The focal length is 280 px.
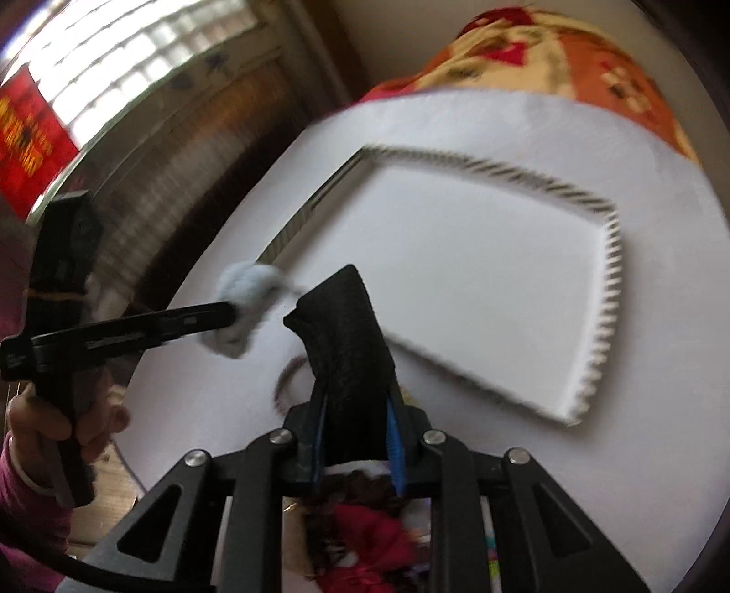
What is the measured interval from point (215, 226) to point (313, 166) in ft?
0.854

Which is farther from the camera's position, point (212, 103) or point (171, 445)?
point (212, 103)

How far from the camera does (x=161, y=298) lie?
1.570 ft

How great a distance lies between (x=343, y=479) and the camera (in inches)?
7.22

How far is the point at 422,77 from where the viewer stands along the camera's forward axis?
33.4cm

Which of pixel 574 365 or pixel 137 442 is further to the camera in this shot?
pixel 137 442

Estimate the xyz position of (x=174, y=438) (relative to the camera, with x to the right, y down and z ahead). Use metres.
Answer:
(-0.223, 0.157, 0.271)

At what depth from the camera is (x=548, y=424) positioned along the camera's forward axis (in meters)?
0.159

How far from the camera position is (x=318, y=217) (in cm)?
33.9

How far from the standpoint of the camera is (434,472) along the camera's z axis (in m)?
0.064

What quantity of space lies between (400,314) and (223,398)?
206 mm

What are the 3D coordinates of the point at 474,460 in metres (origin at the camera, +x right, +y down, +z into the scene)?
(0.036, 0.044, 0.068)

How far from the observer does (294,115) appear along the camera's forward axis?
0.568m

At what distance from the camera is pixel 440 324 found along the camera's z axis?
228mm

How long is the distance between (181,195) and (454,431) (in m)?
0.580

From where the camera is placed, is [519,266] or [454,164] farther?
[454,164]

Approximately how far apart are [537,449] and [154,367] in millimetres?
476

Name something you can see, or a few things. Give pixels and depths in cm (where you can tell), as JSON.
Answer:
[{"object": "braided hair tie", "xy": [285, 379]}, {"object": "blue scrunchie", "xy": [248, 292], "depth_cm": 19.7}, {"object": "black fabric band", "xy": [349, 338]}]
